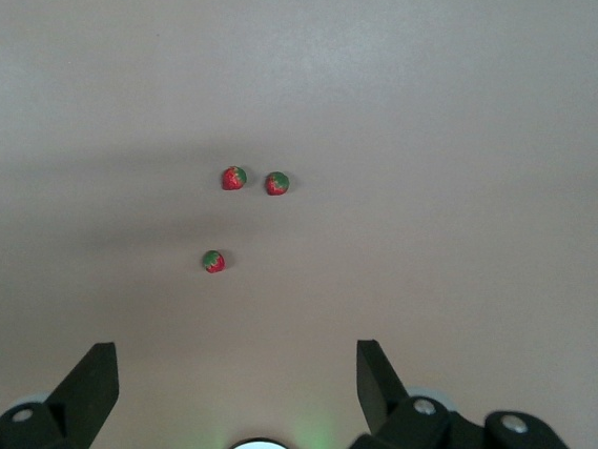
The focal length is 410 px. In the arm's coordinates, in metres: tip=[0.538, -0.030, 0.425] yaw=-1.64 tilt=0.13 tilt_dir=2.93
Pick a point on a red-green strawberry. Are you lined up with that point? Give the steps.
Red-green strawberry: pixel (276, 180)
Going straight down, the gripper lands at: (259, 167)
Offset right in the picture ≈ 0.025 m
Offset up in the picture ≈ -0.015 m
Picture right, in the arm's axes = (cos(yaw), sin(yaw)) = (cos(-1.64), sin(-1.64)) = (-0.069, -0.998)
Picture up, in the arm's axes = (-sin(yaw), cos(yaw)) = (0.998, -0.069)
Move = offset right × picture right + offset up × picture up = 0.025 × (-0.069, -0.998) + (-0.015) × (0.998, -0.069) = (-0.017, -0.024) m
Target = tip + move = (0.538, -0.030) + (-0.017, -0.024) = (0.521, -0.054) m
Length of the move = √((-0.017)² + (-0.024)²) = 0.029 m
Lined up (within 0.02 m)? 0.029 ≥ 0.02, so no
